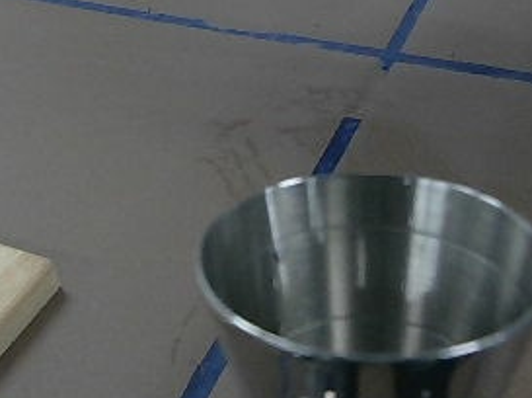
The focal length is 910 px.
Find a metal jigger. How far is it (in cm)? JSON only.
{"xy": [380, 301], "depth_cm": 18.9}
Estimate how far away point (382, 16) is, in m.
0.613
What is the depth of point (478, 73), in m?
0.551
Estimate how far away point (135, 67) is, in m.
0.576
